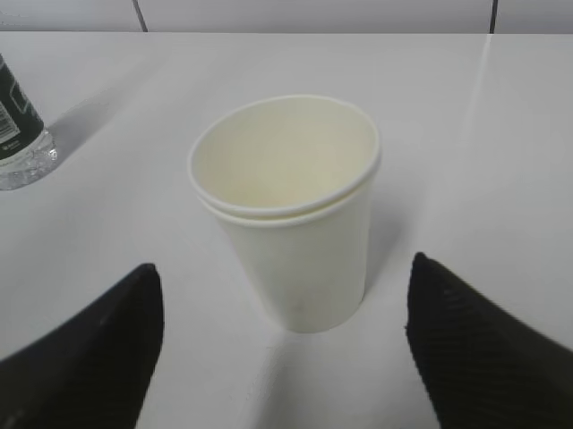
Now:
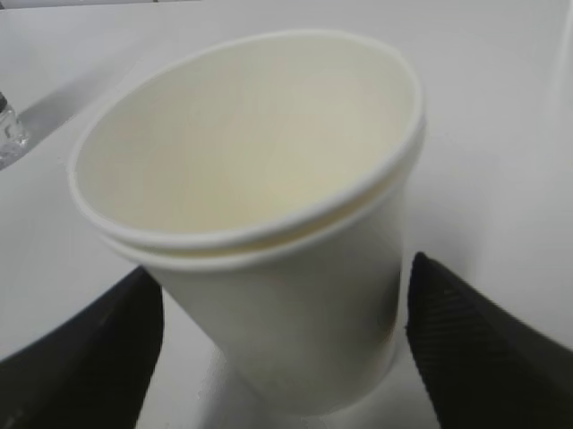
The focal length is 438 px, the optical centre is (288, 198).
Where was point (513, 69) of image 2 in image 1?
[444, 104]
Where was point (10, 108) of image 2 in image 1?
[46, 129]
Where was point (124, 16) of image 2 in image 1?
[120, 44]
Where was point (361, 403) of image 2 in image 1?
[345, 324]
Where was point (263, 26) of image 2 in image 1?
[250, 60]
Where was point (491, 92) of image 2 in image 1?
[428, 121]
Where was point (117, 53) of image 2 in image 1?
[122, 79]
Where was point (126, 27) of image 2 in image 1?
[125, 55]
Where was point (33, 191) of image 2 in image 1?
[74, 196]
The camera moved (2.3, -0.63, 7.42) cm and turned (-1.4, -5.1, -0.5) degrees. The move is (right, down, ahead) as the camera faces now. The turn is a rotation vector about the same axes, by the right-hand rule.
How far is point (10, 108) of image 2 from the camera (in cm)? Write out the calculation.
In image 1: (46, 129)
Lens distortion: small
With the camera's turn undone = (46, 129) rotated by (1.4, 5.1, 0.5) degrees = (94, 119)
Disparity in x = 94 - 10 = 84 px
Pixels from centre = 94 - 288 = -194 px
Depth = (focal length * move right - pixels from centre * move ahead) / disparity = (438 * 2.3 - (-194) * 7.42) / 84 = (1007.4 - (-1439.48)) / 84 = 2446.88 / 84 = 29.1 cm
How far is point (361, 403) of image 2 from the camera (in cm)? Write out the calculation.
In image 1: (345, 324)
Lens distortion: small
With the camera's turn undone = (345, 324) rotated by (1.4, 5.1, 0.5) degrees = (384, 315)
Disparity in y = 315 - 403 = -88 px
Pixels from centre = 315 - 198 = 117 px
Depth = (focal length * move down - pixels from centre * move ahead) / disparity = (438 * (-0.63) - 117 * 7.42) / (-88) = (-275.94 - 868.14) / (-88) = -1144.08 / (-88) = 13.0 cm
